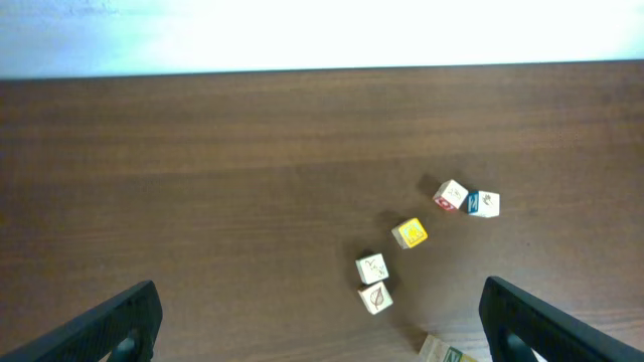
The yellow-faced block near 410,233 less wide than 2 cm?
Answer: no
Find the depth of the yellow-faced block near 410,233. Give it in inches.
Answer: 16.9 in
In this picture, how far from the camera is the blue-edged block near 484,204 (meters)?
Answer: 0.448 m
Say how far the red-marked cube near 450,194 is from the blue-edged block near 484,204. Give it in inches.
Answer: 2.0 in
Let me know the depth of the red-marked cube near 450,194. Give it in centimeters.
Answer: 44.7 cm
